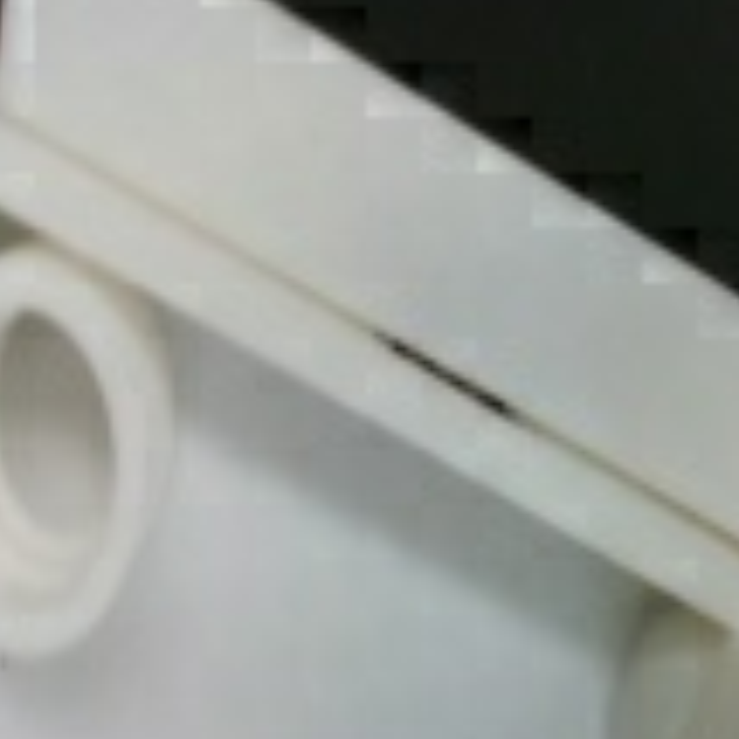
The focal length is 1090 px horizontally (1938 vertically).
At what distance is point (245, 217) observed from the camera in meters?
0.163

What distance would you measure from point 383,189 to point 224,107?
0.91 inches

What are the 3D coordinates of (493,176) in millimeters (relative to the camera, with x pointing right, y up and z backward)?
(18, 16, -163)

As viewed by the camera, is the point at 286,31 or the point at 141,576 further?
the point at 141,576

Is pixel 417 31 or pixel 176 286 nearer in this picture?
pixel 176 286

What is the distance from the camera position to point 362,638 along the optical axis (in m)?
0.194

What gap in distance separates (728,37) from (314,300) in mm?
80

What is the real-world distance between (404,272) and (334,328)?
1.1 cm

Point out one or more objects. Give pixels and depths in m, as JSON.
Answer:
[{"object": "round socket", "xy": [37, 459], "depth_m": 0.188}]

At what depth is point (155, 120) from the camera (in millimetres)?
162

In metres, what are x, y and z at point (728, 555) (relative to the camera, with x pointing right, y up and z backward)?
(0.057, -0.017, -0.168)

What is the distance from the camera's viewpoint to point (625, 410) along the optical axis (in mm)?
166

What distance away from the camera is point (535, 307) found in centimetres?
16.5

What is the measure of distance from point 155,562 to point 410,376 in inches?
2.14

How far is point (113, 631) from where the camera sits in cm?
19.4

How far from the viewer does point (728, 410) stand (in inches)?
6.53

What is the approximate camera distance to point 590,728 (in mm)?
196
